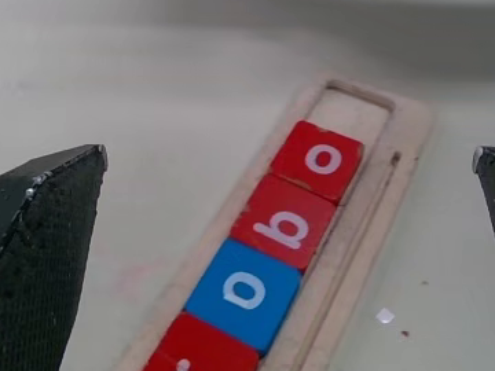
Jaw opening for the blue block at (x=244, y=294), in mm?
30 millimeters
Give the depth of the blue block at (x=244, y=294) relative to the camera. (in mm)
180 millimeters
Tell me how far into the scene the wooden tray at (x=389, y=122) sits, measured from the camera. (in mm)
232 millimeters
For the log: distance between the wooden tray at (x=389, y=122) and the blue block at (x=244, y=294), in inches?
3.9 inches
